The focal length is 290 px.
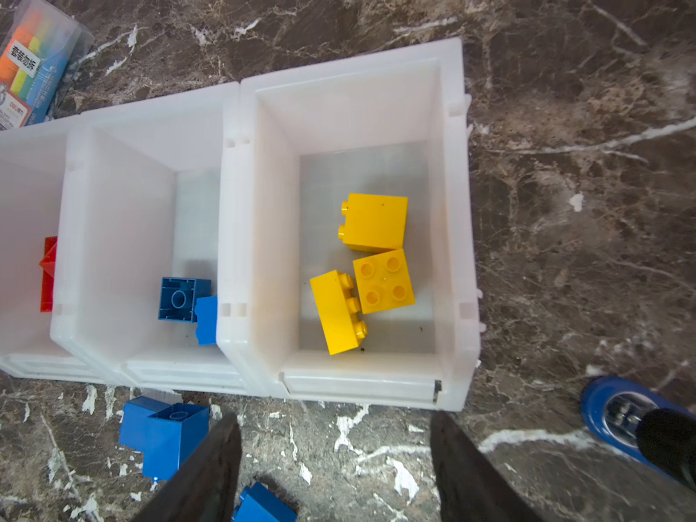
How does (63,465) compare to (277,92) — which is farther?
(63,465)

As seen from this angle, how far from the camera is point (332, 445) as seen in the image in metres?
0.21

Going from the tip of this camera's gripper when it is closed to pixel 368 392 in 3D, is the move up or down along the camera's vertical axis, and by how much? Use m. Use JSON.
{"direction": "down", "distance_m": 0.023}

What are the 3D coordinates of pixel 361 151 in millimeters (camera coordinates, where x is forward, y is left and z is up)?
(229, -10, 80)

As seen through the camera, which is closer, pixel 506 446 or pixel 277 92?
pixel 277 92

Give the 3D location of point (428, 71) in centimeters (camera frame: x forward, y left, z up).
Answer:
(15.3, -4.1, 9.1)

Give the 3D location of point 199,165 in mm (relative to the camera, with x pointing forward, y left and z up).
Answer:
(247, 129, 78)

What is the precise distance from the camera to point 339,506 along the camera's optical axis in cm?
20.9

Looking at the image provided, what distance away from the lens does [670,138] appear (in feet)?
0.64

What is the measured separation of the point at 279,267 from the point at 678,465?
20.9cm

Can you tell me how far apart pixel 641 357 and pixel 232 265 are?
0.25 metres

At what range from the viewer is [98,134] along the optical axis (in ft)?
0.62

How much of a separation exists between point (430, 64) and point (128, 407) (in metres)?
0.32

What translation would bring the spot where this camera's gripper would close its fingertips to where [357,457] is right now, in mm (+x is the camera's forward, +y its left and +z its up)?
(116, -12, -81)

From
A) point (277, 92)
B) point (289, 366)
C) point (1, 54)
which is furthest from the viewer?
point (1, 54)

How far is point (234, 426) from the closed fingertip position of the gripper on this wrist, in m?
0.03

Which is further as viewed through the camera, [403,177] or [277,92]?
[403,177]

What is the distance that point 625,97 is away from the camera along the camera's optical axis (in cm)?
20.1

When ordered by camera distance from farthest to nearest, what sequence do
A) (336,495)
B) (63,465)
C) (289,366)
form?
(63,465) → (336,495) → (289,366)

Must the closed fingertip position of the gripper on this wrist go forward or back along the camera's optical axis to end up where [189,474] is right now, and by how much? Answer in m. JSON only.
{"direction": "back", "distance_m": 0.026}

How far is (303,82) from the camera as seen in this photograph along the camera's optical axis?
0.519 feet

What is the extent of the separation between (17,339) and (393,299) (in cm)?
31.5

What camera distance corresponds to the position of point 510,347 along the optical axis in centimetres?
19.9

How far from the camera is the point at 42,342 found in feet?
0.82

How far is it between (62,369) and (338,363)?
223mm

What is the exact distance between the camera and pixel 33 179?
248 mm

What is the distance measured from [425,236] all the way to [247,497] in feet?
0.71
